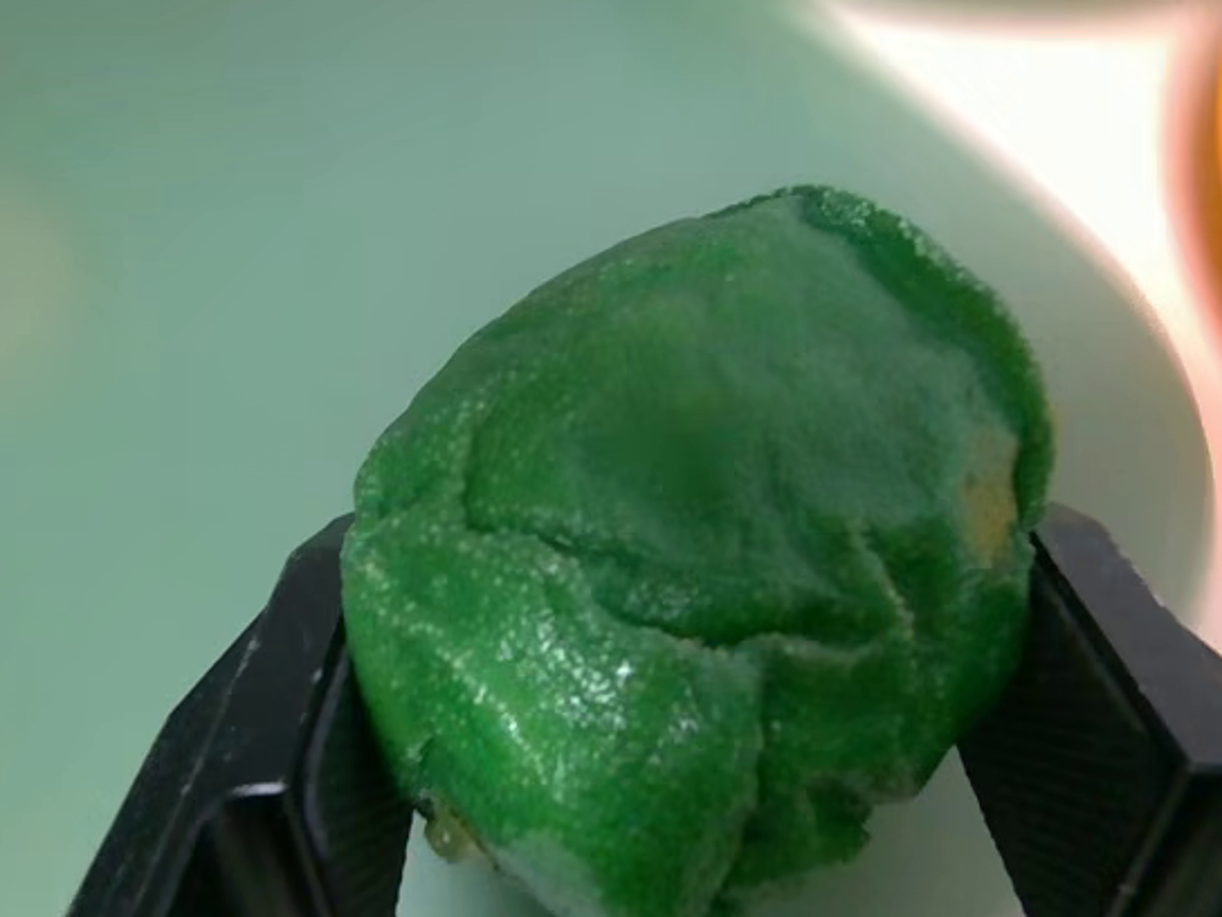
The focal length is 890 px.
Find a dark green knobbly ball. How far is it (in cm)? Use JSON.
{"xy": [688, 556], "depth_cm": 5.9}
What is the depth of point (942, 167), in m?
0.153
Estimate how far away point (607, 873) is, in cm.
5.6
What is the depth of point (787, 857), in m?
0.063
